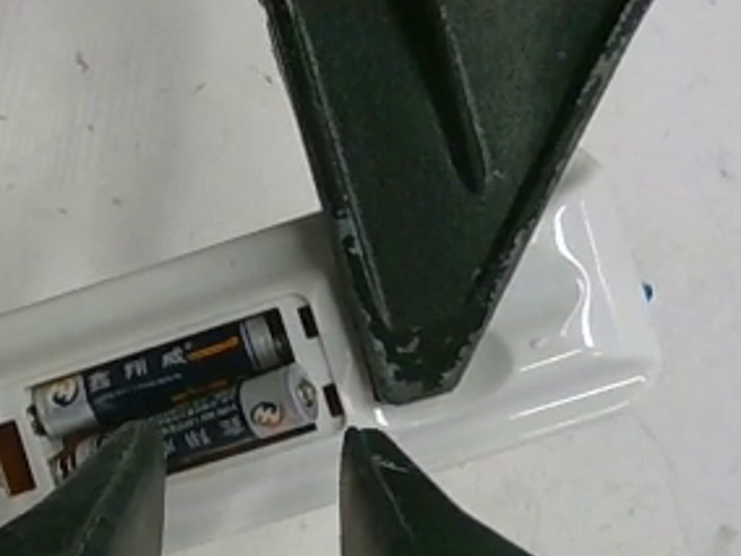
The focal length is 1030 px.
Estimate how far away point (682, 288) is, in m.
0.53
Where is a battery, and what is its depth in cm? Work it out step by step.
Position in the image: (155, 379)
Edges: (35, 420), (285, 337)
Size in the image = √((285 − 35)² + (420 − 337)²) = 263 px
Actual size ≈ 4.4 cm
Distance = focal length × actual size / size in the image = 1030 × 4.4 / 263 = 17.2 cm
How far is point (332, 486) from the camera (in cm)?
17.1
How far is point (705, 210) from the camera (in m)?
0.54
